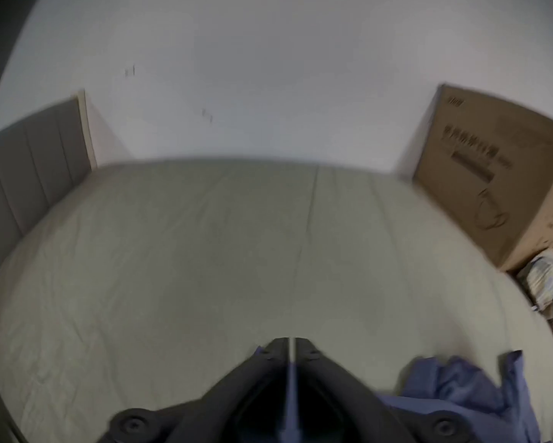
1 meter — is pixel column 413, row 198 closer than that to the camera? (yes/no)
Yes
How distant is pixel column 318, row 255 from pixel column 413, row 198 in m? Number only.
0.508
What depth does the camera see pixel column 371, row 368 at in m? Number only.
0.218
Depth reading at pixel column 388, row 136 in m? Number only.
0.795
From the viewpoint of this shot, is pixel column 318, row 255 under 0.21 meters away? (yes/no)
No
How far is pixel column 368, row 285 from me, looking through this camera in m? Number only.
0.335
